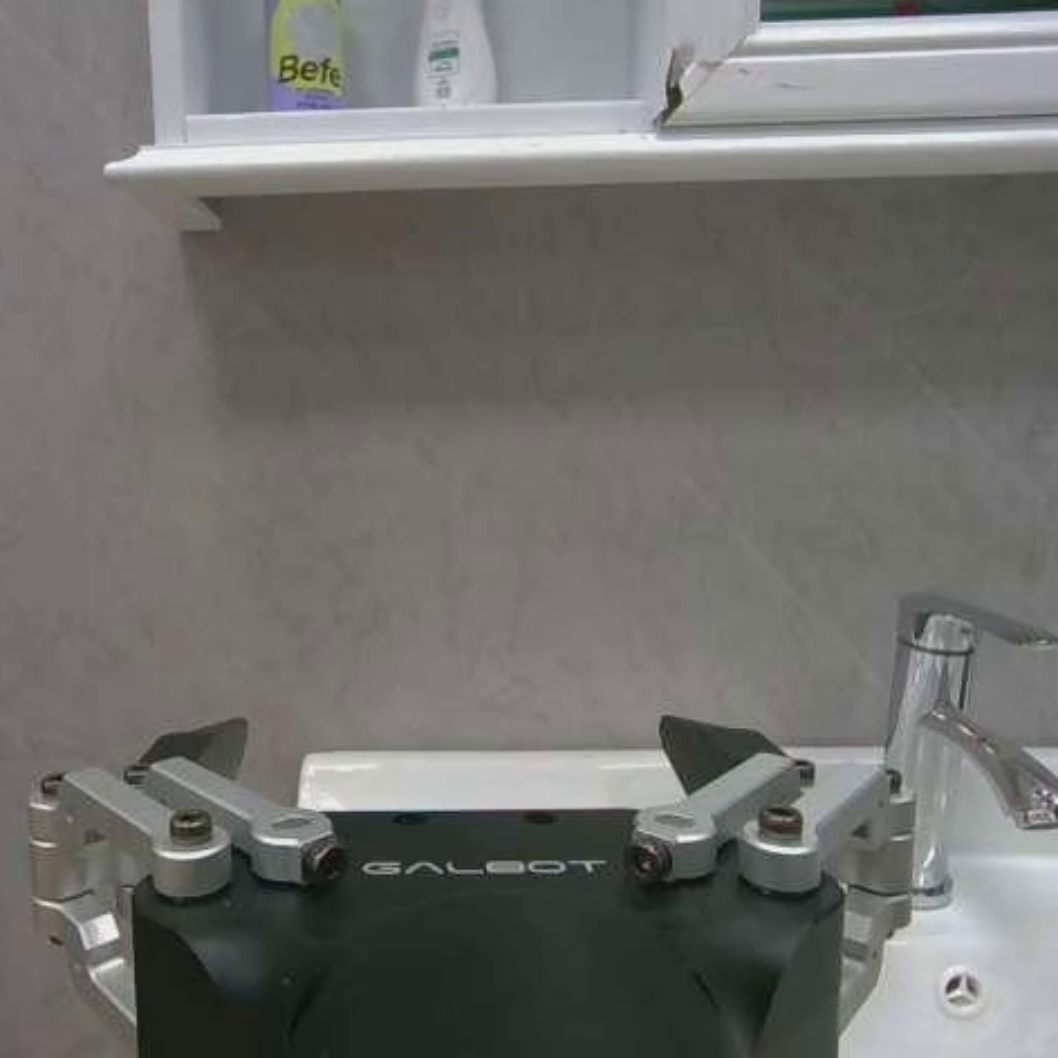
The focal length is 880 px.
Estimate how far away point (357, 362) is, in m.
0.59
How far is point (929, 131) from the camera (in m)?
0.45
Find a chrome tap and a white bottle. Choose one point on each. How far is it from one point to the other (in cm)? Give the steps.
Chrome tap: pixel (940, 626), depth ≈ 50.3 cm
White bottle: pixel (453, 70), depth ≈ 49.6 cm
Gap across the image ≈ 42.2 cm
Depth gap = 50.3 - 49.6 = 0.7 cm
Total distance = sqrt(gap across the image^2 + depth gap^2) = sqrt(42.2^2 + 0.7^2) = 42.2 cm
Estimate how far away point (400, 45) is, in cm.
56.1
